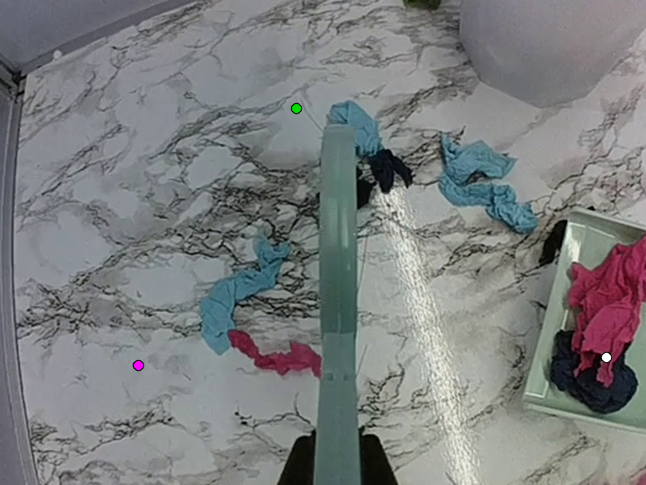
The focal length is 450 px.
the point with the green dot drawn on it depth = 43 cm
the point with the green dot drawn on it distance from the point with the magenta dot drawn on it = 29 cm
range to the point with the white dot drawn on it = 23 cm
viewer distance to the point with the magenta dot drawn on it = 39 cm
